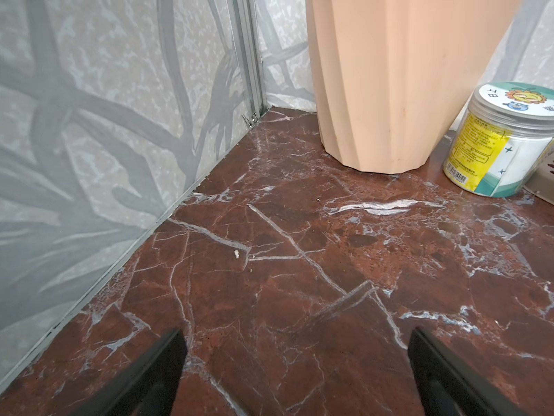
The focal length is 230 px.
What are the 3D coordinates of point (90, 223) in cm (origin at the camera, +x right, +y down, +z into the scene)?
(-19.8, 1.6, 26.6)

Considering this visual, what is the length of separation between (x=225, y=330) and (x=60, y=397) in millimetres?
111

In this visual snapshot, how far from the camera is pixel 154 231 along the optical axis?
0.260 m

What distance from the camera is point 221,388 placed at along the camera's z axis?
15.9 centimetres

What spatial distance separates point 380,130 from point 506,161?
0.124 m

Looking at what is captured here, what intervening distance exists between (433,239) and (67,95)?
36.0 cm

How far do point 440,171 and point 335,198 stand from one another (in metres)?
0.141

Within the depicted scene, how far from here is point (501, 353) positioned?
148 mm

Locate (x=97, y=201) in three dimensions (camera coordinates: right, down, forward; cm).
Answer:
(-19.2, -0.6, 26.8)

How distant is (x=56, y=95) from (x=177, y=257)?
0.548 ft

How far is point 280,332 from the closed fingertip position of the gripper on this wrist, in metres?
0.090

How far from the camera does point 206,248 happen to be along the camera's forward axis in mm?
237

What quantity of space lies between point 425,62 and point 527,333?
8.15 inches

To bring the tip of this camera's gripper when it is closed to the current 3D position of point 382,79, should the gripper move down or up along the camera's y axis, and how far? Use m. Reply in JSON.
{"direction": "up", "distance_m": 0.156}

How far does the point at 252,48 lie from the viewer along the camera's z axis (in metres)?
0.402

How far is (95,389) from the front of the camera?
0.169m

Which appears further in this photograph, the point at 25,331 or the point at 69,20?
the point at 25,331

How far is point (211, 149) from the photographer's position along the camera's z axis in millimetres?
404

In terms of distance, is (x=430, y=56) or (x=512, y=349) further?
(x=430, y=56)

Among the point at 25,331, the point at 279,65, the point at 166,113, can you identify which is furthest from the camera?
the point at 279,65

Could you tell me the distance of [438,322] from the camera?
16.6cm

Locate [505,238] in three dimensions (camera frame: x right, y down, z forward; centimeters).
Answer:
(21.8, 2.7, 20.4)

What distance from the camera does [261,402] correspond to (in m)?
0.151

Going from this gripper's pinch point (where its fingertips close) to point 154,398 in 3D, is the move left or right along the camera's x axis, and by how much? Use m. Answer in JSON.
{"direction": "left", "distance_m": 0.050}

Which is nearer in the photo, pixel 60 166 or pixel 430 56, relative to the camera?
pixel 430 56

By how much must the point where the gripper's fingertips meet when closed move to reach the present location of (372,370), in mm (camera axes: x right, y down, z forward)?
(56, 52, 58)

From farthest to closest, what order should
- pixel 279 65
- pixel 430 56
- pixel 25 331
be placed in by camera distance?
1. pixel 279 65
2. pixel 25 331
3. pixel 430 56
